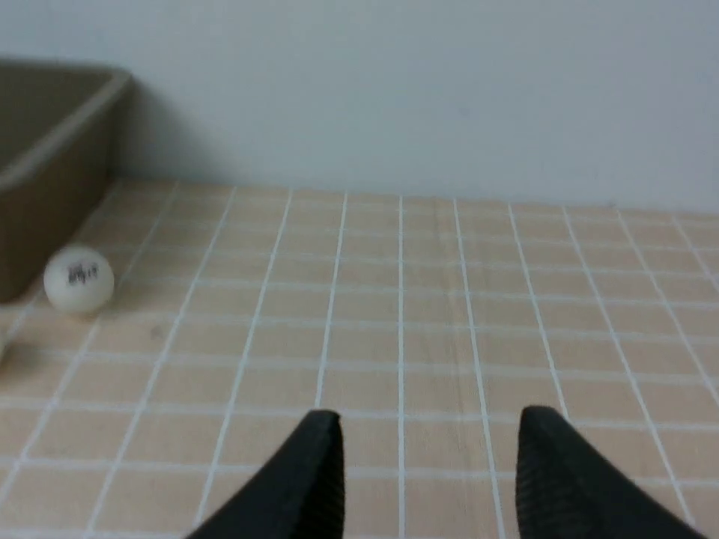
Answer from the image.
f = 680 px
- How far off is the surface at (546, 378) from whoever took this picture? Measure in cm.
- 40.7 centimeters
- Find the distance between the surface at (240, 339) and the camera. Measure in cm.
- 43.4 centimeters
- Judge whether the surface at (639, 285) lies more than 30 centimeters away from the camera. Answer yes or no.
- yes
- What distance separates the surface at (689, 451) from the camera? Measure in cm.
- 36.0 centimeters
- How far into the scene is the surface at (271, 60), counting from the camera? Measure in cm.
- 54.7 centimeters
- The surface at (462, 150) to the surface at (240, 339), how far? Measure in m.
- 0.262 meters
